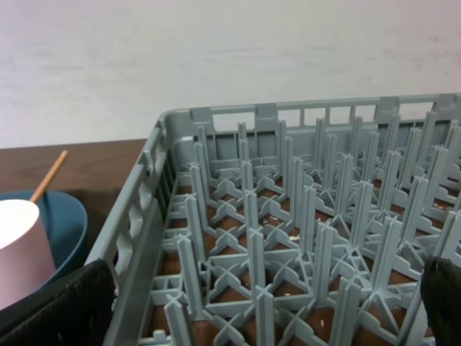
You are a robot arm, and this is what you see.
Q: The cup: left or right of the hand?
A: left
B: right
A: A: left
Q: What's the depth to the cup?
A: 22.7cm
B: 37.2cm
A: A: 22.7cm
